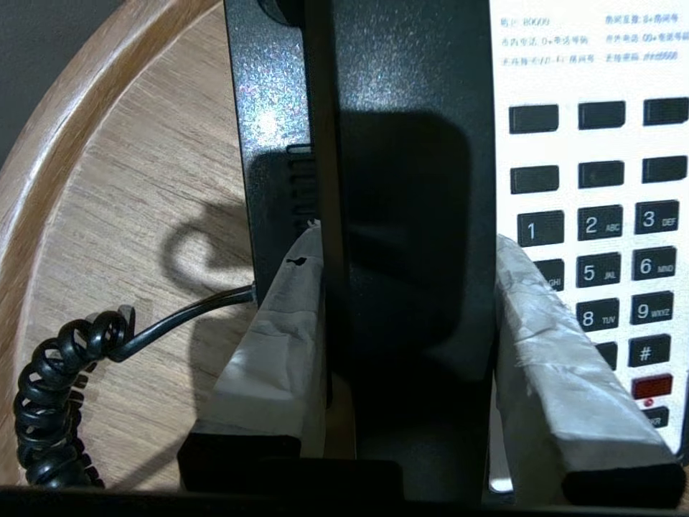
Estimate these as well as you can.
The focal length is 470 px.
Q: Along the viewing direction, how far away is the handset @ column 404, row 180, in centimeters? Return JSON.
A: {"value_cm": 10.5}
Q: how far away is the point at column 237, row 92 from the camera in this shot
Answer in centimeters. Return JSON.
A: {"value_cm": 15.4}
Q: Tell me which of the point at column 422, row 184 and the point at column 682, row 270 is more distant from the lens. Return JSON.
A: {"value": "point at column 682, row 270"}
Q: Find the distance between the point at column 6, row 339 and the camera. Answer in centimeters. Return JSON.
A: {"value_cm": 17.0}
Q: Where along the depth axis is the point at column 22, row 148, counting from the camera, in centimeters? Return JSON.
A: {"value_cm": 16.8}
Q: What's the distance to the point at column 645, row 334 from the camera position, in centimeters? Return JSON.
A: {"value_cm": 15.4}
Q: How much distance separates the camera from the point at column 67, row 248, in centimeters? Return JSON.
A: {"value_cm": 17.6}
